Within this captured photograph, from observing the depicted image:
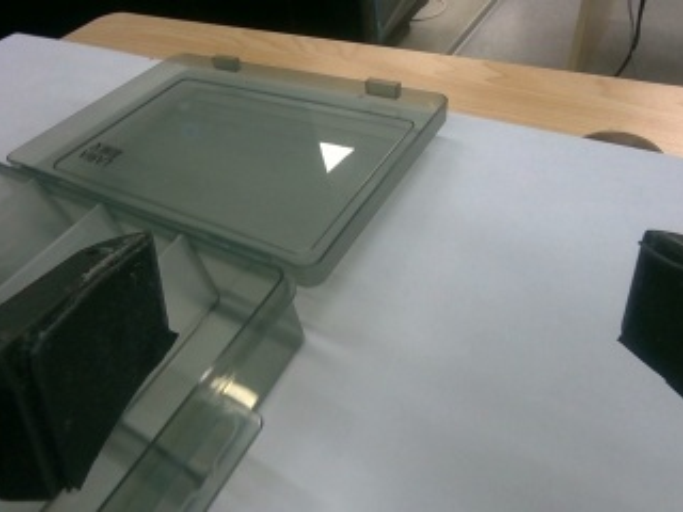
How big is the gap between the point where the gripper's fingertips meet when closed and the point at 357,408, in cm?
7.3

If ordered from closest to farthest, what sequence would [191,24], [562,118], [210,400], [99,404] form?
1. [99,404]
2. [210,400]
3. [562,118]
4. [191,24]

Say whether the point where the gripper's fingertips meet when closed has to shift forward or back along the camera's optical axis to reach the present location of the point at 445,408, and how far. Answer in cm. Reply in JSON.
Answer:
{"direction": "forward", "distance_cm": 4.8}

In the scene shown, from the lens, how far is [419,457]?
0.15 meters

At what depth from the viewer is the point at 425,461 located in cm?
15.0

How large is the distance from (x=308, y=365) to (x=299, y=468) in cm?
3.8

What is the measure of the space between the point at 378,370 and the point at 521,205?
4.17 inches

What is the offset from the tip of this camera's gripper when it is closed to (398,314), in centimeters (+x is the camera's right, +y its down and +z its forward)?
(1.0, 1.7, 7.7)

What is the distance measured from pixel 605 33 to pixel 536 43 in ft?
0.78

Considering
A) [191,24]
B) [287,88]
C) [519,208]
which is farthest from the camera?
[191,24]

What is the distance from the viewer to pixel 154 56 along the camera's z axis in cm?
43.6

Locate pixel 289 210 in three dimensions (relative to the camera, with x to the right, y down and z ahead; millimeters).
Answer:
(-26, -23, 237)

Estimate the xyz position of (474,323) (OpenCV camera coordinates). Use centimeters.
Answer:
(5.2, 2.6, 18.0)

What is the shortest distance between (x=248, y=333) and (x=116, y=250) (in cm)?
7.1

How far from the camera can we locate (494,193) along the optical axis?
22.4 cm

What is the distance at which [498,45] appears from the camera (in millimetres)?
1691

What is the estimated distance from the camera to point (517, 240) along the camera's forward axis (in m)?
0.20

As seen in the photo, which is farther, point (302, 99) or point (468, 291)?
point (302, 99)

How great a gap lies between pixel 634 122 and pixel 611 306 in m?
0.16

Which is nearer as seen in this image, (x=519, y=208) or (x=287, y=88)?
(x=519, y=208)

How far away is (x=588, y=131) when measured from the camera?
27.5 cm

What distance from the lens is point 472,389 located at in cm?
16.3

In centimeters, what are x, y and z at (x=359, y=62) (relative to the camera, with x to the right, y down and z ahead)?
(1.5, -15.5, 37.2)

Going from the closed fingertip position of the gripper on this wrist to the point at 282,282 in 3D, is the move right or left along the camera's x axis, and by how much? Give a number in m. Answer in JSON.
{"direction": "left", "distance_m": 0.033}

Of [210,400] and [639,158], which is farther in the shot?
[639,158]

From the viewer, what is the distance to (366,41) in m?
1.50

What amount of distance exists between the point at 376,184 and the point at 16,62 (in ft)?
1.25
